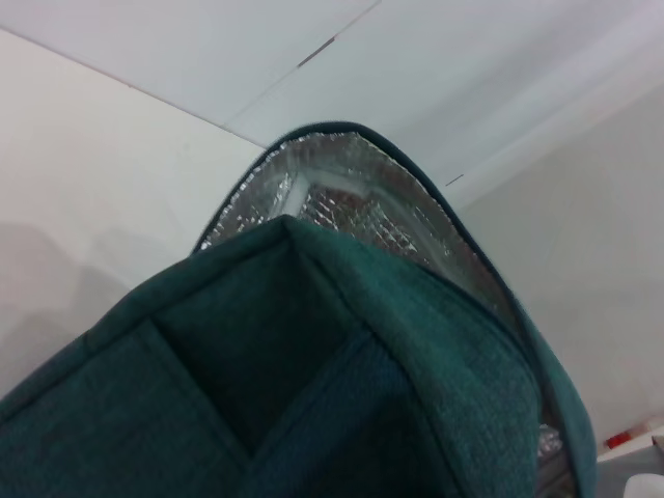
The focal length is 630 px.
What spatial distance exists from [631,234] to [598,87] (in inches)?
16.94

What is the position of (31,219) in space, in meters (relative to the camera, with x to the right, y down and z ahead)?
(-0.149, -0.017, 0.325)

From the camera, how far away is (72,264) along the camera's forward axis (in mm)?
332

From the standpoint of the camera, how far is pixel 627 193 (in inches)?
57.72

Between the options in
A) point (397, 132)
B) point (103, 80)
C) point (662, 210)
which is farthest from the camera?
point (662, 210)

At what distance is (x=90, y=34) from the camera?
0.443 m

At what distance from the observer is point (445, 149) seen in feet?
3.519

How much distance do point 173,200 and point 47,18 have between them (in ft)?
0.474

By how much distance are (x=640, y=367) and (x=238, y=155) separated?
123.1cm

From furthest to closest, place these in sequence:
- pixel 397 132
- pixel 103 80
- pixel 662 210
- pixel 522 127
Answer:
1. pixel 662 210
2. pixel 522 127
3. pixel 397 132
4. pixel 103 80

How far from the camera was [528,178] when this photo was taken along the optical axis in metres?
1.522

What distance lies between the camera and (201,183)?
1.768 ft

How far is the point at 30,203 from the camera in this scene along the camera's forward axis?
1.086ft

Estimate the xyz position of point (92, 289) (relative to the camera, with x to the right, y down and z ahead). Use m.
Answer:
(-0.122, 0.020, 0.334)

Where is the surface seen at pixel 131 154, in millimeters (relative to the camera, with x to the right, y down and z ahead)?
(-139, -71, 457)

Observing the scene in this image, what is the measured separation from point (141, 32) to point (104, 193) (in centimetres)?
14.1

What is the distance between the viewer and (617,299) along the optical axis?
148.7 centimetres

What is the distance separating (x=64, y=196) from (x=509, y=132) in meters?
0.967

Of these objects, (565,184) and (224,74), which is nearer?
(224,74)

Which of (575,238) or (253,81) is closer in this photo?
(253,81)

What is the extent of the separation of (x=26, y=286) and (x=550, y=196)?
4.593 feet

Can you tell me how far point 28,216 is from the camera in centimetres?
32.3

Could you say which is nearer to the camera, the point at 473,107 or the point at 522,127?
the point at 473,107
